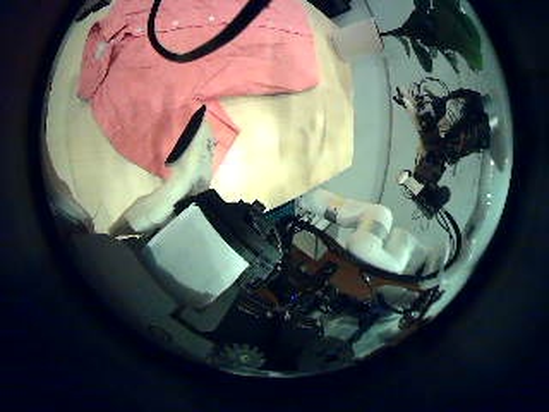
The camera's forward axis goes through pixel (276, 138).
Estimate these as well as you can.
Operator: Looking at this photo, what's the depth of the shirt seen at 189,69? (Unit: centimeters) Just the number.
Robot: 17.5
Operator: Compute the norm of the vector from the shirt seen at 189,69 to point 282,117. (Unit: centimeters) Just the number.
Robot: 23.2
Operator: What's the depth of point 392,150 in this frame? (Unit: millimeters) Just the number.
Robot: 784
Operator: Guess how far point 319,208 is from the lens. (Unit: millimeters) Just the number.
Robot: 386
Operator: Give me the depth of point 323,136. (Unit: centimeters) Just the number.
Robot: 45.1
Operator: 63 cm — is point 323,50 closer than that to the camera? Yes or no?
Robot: yes
